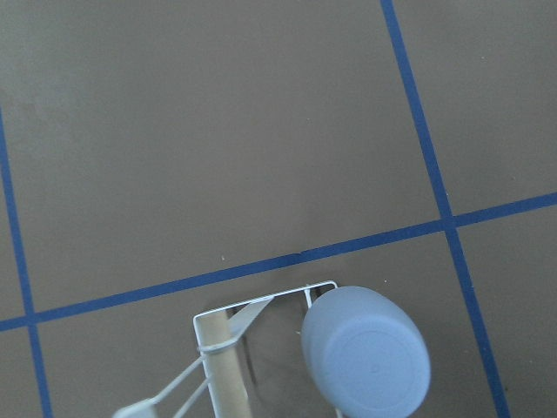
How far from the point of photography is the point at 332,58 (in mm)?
378

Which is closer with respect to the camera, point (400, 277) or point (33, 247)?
point (400, 277)

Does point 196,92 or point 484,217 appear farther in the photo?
point 196,92

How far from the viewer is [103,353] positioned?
0.383m

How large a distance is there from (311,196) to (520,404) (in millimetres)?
247

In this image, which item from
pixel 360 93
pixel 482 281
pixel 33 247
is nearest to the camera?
pixel 482 281

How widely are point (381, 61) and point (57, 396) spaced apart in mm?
440

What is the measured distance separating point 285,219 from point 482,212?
172 mm

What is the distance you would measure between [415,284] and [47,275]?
0.349 m

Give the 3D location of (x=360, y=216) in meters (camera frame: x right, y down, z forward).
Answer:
(0.074, 0.005, 0.363)

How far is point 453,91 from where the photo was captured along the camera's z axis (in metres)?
0.362

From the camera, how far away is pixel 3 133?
0.414m

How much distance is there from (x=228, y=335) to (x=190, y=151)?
0.233 m

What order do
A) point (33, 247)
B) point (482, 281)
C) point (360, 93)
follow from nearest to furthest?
point (482, 281), point (360, 93), point (33, 247)

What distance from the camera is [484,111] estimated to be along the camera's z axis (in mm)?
357

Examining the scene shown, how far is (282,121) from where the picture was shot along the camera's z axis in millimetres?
379

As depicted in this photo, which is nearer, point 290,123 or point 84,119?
point 290,123

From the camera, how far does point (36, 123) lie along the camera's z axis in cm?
41.0

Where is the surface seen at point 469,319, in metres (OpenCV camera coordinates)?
(0.163, 0.093, 0.345)

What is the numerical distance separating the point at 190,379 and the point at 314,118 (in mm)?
266

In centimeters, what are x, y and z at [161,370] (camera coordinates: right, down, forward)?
(-10.8, 14.8, 37.4)

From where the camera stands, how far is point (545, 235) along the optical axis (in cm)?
34.2

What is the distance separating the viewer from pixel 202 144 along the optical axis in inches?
15.23
